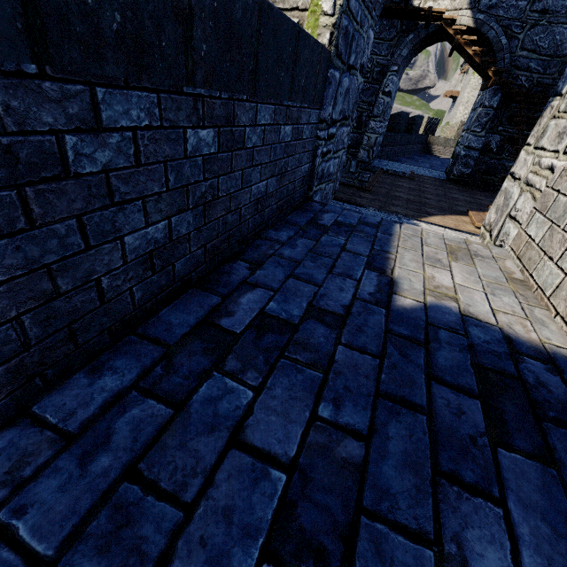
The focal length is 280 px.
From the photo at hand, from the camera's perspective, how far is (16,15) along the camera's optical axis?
0.79m

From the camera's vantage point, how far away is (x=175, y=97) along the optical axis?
139 centimetres

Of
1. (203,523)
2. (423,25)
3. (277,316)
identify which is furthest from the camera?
(423,25)

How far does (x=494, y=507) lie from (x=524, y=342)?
1.35 m

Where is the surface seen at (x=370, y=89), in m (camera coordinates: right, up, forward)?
(3.01, 6.70, 9.77)

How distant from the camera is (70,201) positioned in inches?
42.7

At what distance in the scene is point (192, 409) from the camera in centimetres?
124

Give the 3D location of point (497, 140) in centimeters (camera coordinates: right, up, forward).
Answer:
(689, 461, 913)

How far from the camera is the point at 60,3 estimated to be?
0.87m

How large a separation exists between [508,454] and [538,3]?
38.9 ft

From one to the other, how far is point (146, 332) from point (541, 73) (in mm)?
12180

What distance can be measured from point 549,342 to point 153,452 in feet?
8.52

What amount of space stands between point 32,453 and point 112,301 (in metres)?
0.66

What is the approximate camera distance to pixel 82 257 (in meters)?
1.20

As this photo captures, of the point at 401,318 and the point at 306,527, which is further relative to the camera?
the point at 401,318

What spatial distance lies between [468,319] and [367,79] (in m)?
10.6

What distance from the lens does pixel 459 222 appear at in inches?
231

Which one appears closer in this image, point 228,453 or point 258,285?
point 228,453

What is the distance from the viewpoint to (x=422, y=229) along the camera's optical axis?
3.77 meters

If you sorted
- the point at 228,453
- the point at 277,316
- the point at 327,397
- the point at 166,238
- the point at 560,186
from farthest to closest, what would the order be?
the point at 560,186
the point at 277,316
the point at 166,238
the point at 327,397
the point at 228,453

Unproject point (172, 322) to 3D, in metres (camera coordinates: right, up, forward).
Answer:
(-0.65, -0.23, 1.66)

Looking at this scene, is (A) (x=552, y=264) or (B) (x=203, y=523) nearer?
(B) (x=203, y=523)

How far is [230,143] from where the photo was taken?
1935mm
